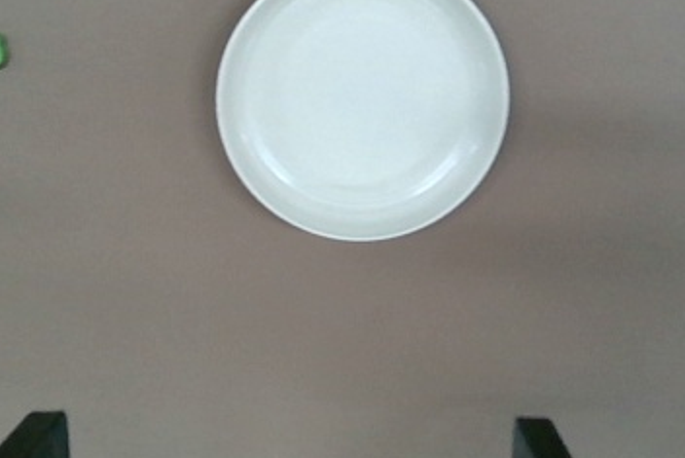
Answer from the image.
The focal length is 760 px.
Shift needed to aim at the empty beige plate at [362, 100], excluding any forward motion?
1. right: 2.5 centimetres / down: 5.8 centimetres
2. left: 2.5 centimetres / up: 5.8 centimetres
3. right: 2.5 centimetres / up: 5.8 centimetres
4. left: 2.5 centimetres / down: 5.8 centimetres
3.
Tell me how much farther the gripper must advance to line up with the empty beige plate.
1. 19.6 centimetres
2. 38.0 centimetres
2.
